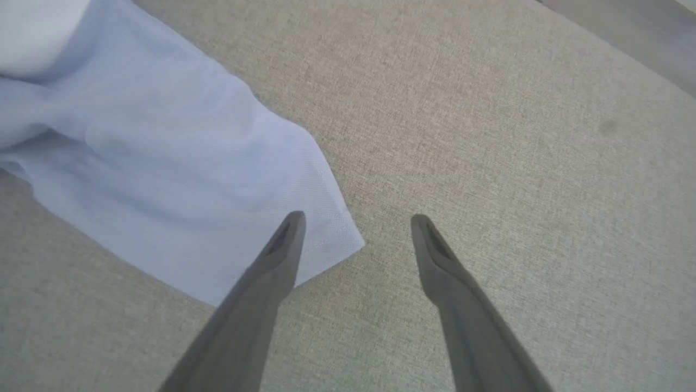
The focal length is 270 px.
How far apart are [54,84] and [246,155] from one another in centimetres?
10.0

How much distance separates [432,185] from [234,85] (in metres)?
0.117

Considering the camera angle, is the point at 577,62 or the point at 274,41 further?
the point at 577,62

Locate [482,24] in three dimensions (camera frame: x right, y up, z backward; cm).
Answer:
(9.1, 11.8, -18.1)

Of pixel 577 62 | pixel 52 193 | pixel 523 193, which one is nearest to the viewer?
pixel 52 193

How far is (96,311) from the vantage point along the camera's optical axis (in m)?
0.118

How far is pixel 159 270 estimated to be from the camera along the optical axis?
12.5 cm

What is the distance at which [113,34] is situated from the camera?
0.127 metres

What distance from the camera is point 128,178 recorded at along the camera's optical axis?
0.123m

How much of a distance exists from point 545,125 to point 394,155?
10.5cm

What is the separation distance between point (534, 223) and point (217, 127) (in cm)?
18.1

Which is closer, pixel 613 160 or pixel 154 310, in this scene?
pixel 154 310

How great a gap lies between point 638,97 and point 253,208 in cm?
28.2

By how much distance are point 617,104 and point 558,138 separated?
67mm

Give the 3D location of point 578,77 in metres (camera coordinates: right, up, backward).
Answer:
(0.162, 0.084, -0.185)

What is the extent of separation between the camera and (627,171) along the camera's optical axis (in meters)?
0.174

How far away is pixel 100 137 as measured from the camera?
4.62 inches

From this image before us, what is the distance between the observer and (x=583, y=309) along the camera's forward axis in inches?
5.97

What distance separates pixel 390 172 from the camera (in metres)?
0.147

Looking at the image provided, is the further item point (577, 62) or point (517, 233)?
point (577, 62)

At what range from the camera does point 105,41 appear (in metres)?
0.126

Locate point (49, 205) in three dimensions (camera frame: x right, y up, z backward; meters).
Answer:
(-0.142, -0.005, -0.119)

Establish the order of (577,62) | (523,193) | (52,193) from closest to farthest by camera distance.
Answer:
(52,193), (523,193), (577,62)
